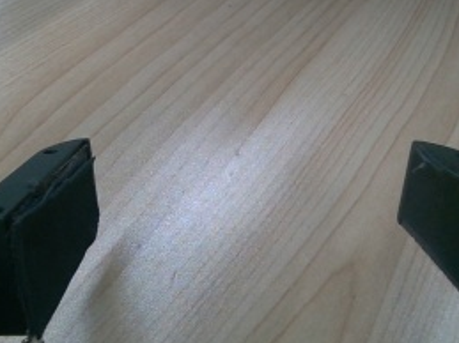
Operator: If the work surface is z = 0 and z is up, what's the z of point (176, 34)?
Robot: roughly 0.0 inches
